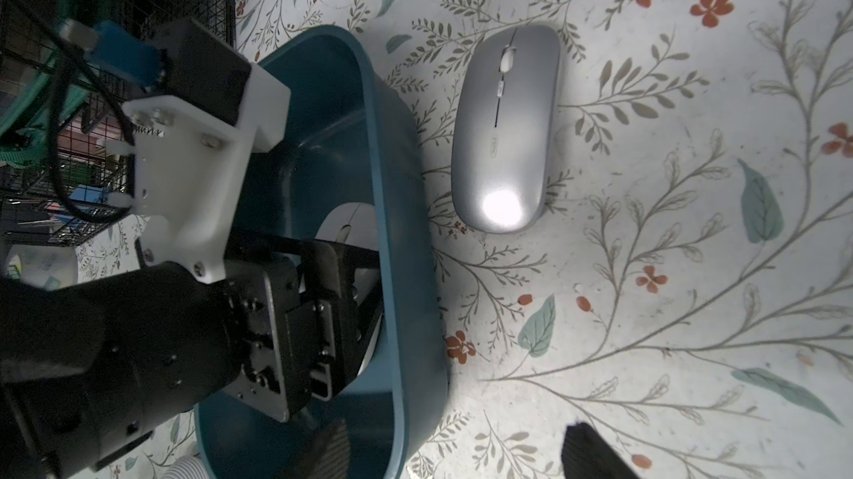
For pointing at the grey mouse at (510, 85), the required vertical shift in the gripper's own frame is up.
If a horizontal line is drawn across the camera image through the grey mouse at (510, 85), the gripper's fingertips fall below it.
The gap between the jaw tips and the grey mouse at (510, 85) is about 16.3cm.
